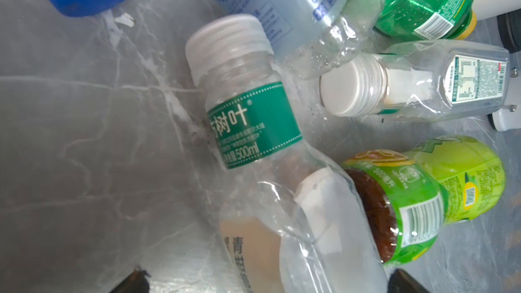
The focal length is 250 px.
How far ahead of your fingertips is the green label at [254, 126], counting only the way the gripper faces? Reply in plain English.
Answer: Roughly 3.8 centimetres ahead of the tips.
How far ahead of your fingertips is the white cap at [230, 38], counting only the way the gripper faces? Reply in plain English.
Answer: Roughly 5.4 centimetres ahead of the tips.
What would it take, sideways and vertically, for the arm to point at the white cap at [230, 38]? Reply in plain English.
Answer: Move the gripper 1.6 centimetres to the left and 7.7 centimetres up.
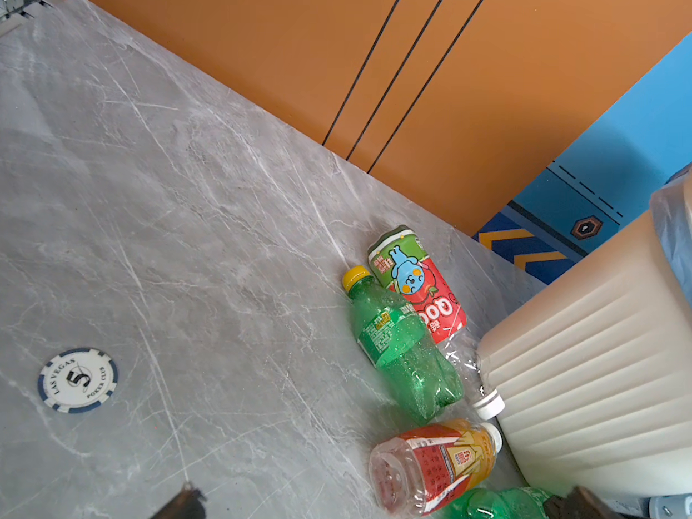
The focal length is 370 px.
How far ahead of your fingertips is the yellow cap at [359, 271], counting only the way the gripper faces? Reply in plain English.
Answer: Roughly 29.6 centimetres ahead of the tips.
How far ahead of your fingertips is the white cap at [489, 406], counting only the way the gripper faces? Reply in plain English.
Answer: Roughly 23.2 centimetres ahead of the tips.
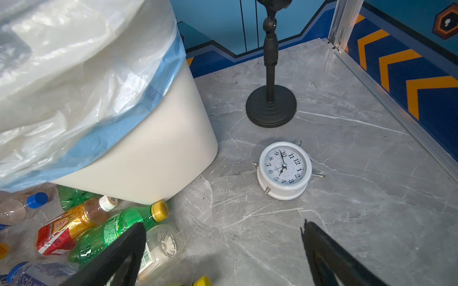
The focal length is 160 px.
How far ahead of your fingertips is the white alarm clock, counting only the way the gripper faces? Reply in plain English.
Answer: Roughly 15.1 centimetres ahead of the tips.
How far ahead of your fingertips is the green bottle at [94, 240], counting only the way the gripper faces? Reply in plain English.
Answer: Roughly 10.7 centimetres ahead of the tips.
